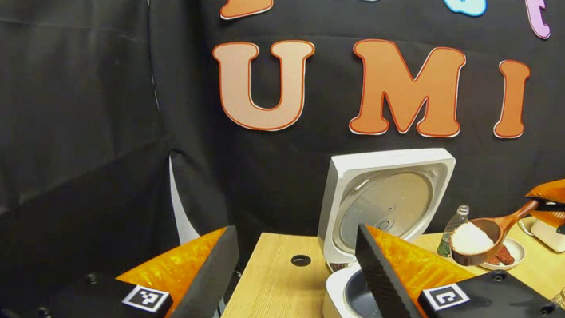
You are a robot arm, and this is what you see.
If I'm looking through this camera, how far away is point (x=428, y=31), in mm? Close to 550 millimetres.
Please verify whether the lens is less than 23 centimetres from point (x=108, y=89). No
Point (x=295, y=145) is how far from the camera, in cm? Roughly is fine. 75 centimetres.
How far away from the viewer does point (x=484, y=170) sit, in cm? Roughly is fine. 67 centimetres or so.
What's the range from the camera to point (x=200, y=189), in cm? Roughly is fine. Its depth is about 90 centimetres.
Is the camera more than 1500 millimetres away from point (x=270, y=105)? No
